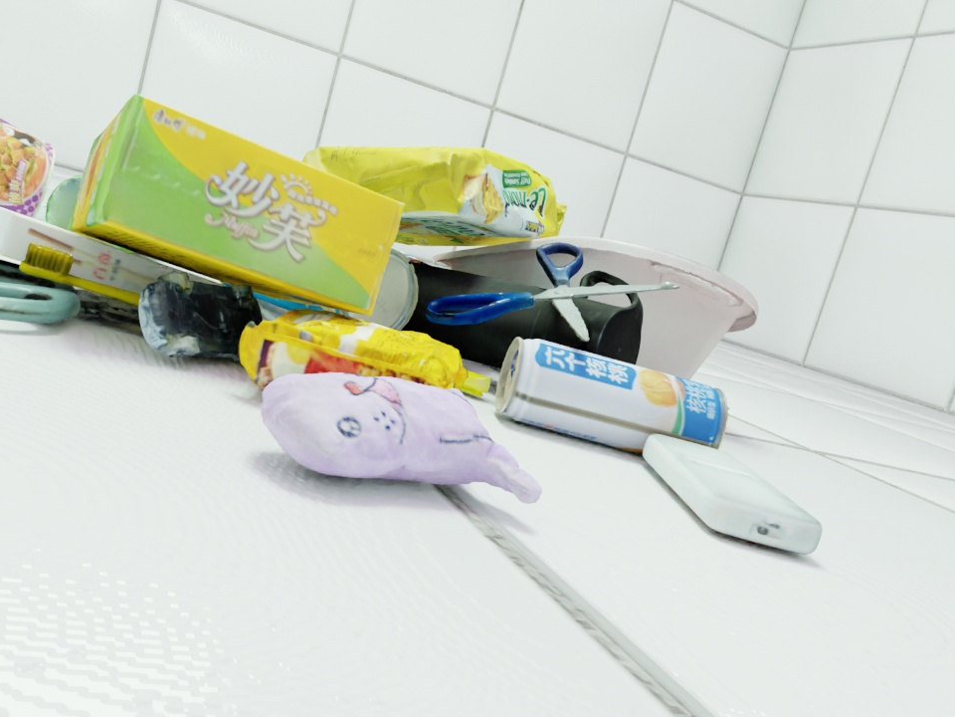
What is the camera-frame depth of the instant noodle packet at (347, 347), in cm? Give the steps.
Edges: (245, 370), (488, 380)
Actual size across the view ≈ 13.1 cm
Apparent size = √((488 − 245)² + (380 − 370)²) = 243 px
Focal length ≈ 910 px
Distance from the camera = focal length × actual size ÷ apparent size = 910 × 13.1 ÷ 243 = 49.1 cm
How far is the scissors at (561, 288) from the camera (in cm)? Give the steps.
Edges: (425, 316), (678, 285)
Actual size across the view ≈ 17.4 cm
Apparent size = √((678 − 425)² + (316 − 285)²) = 255 px
Distance from the camera = focal length × actual size ÷ apparent size = 910 × 17.4 ÷ 255 = 62.1 cm
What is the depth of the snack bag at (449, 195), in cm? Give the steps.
Edges: (309, 165), (533, 168)
Actual size across the view ≈ 18.7 cm
Apparent size = √((533 − 309)² + (168 − 165)²) = 224 px
Distance from the camera = focal length × actual size ÷ apparent size = 910 × 18.7 ÷ 224 = 76.0 cm
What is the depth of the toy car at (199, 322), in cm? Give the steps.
Edges: (139, 297), (262, 319)
Actual size across the view ≈ 6.7 cm
Apparent size = √((262 − 139)² + (319 − 297)²) = 125 px
Distance from the camera = focal length × actual size ÷ apparent size = 910 × 6.7 ÷ 125 = 48.8 cm
